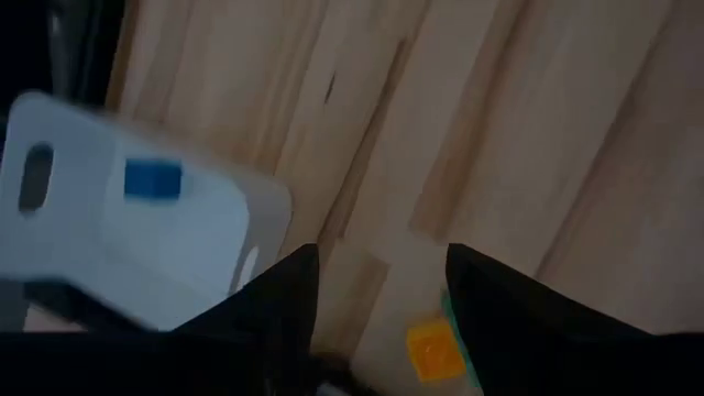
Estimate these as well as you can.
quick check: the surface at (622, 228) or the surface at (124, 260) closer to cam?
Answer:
The surface at (622, 228)
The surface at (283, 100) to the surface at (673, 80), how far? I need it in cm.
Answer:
25.6 centimetres
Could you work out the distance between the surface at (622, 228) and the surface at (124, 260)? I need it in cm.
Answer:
39.7 centimetres
